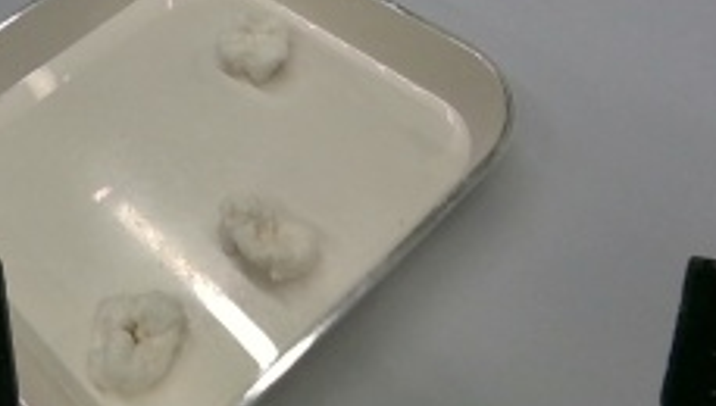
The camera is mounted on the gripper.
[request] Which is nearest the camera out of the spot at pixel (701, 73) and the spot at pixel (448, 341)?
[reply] the spot at pixel (448, 341)
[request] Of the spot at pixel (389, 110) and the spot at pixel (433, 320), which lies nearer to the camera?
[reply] the spot at pixel (433, 320)
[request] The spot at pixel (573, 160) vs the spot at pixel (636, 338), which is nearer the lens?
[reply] the spot at pixel (636, 338)
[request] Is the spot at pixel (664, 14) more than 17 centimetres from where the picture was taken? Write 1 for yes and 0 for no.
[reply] 1
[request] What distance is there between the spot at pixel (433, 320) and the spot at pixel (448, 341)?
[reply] 0.7 centimetres
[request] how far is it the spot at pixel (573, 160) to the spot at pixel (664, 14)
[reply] 6.8 centimetres
